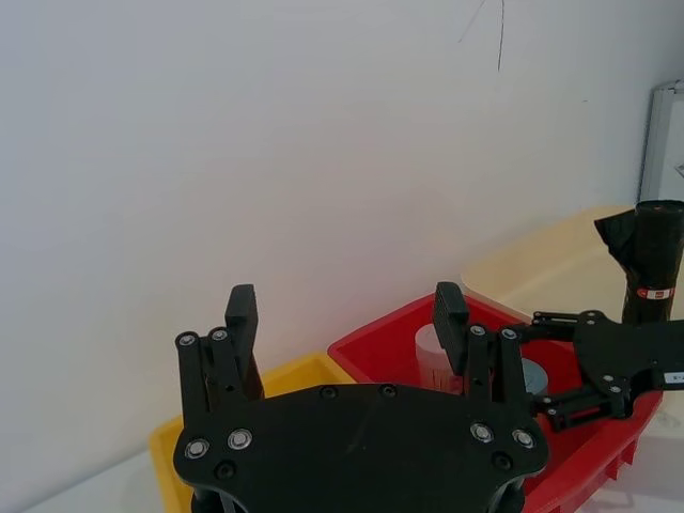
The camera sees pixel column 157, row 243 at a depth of 385mm.
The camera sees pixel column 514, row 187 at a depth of 629mm.
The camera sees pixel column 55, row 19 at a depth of 311mm.
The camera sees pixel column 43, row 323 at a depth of 357mm.
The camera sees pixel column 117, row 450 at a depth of 430mm.
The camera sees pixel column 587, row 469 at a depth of 294mm.
